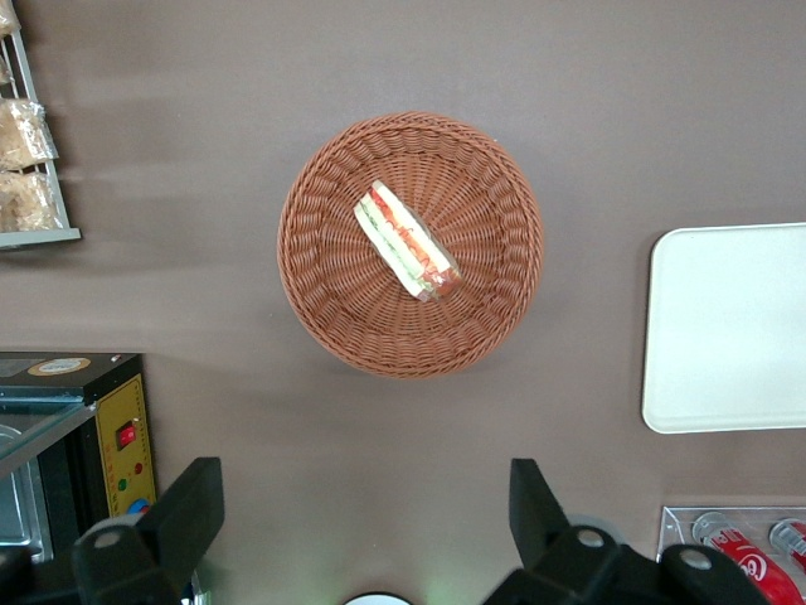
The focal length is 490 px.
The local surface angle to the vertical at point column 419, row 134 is 28 degrees.
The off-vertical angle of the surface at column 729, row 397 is 90 degrees.
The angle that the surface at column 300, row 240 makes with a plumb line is 34 degrees.
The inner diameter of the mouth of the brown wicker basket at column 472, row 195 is 27 centimeters.
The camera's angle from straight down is 12 degrees.
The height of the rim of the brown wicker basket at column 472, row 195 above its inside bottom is 4 centimeters.
